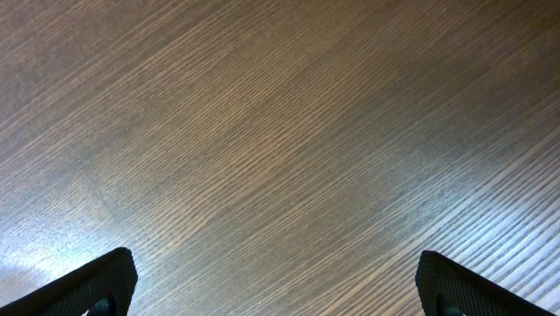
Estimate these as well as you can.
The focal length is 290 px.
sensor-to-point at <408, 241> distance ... 9.9in.
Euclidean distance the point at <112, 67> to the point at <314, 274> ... 9.7in.
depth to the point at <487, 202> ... 9.9in.
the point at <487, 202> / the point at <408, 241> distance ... 3.1in.
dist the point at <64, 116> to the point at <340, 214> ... 9.8in.
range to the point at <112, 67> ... 9.6in.
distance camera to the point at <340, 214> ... 9.8in.
